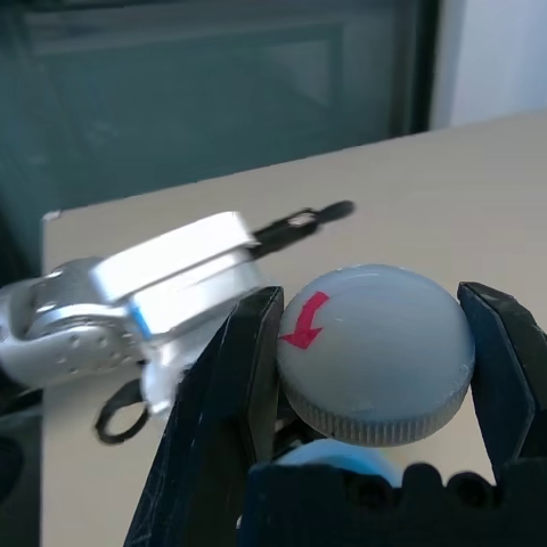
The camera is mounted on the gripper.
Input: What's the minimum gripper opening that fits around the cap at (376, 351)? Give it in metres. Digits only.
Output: 0.050
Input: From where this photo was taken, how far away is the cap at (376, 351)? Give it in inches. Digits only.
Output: 4.4
